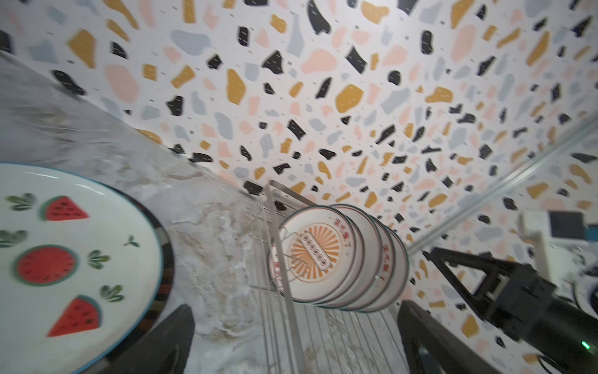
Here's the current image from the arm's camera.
Question: Is the dish rack at pixel column 316, row 339 within a radius of 8.1 inches around the gripper fingertips? (yes/no)
Answer: no

Question: Give the along-axis distance from the fingertip plane to the plate at pixel column 316, row 234. Roughly is fine. Spell it out.
Answer: eleven inches

Question: need to line the fingers up with the plate at pixel column 316, row 234, which way, left or right?
Answer: right

